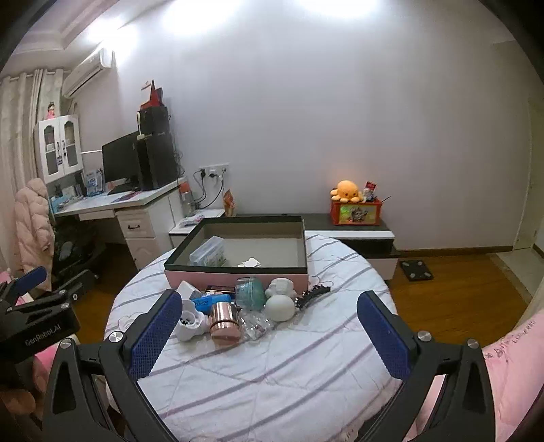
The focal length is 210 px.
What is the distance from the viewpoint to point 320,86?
1126 millimetres

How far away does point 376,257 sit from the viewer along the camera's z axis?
1189 mm

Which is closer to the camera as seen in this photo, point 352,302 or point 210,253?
point 352,302

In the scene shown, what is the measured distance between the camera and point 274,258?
47.9 cm

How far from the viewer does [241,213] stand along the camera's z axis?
5.296 ft

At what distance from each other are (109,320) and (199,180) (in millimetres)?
1373

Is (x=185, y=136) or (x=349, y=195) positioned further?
(x=185, y=136)

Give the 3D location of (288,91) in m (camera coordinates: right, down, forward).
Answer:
(0.138, -0.947, 1.176)

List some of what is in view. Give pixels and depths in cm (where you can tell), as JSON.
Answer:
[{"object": "copper cup", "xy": [224, 321], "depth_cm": 27.9}, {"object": "pale ball", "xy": [279, 308], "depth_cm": 30.9}, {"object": "clear plastic case", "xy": [208, 253]}, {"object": "blue tube", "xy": [209, 301], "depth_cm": 31.9}, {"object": "orange plush", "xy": [346, 190], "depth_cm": 123.4}, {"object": "black hair clip", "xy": [315, 292], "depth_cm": 35.1}]

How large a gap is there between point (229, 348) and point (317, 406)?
152mm

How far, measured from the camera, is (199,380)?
0.722ft

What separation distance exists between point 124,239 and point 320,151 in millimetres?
2184

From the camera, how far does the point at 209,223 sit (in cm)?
58.8

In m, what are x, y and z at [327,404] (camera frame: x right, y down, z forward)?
(0.071, 0.204, 0.179)

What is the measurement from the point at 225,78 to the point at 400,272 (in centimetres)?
195.8

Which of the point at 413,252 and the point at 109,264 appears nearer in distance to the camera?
the point at 413,252

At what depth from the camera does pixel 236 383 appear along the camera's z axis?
218 millimetres

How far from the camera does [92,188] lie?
1651 millimetres
